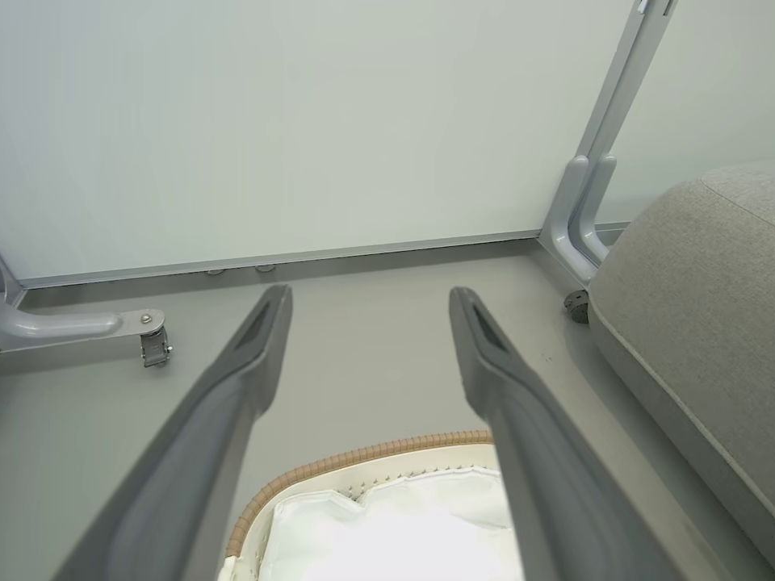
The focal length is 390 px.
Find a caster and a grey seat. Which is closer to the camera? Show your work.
Caster: pixel (575, 303), depth ≈ 70.4 cm
Grey seat: pixel (733, 309), depth ≈ 39.3 cm
Depths: 39.3 < 70.4
Answer: grey seat
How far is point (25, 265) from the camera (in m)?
0.581
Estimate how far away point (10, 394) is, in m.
0.537
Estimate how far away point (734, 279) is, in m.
0.394
